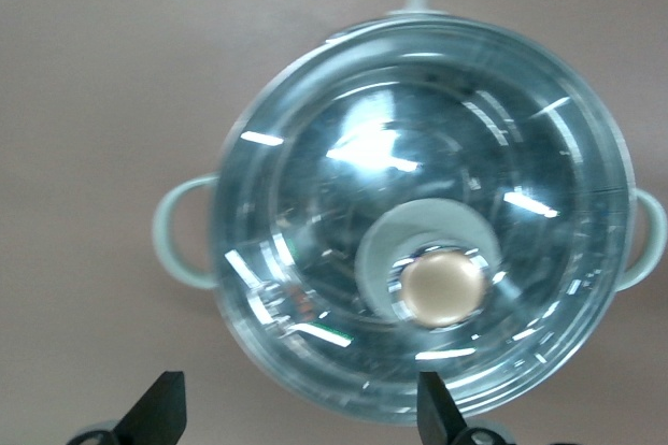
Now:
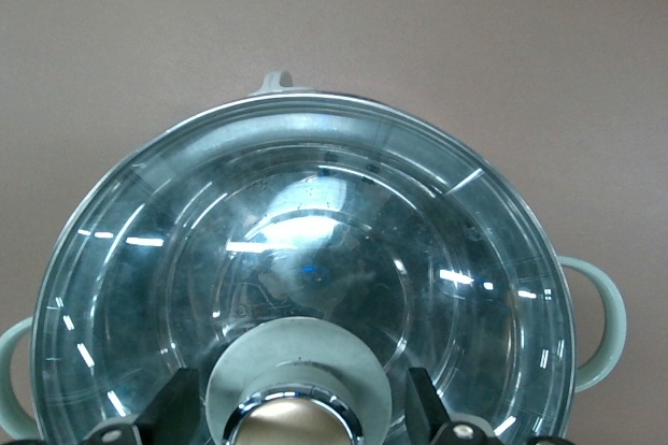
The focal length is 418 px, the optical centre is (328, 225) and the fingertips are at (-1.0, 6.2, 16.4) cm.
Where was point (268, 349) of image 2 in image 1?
[415, 221]
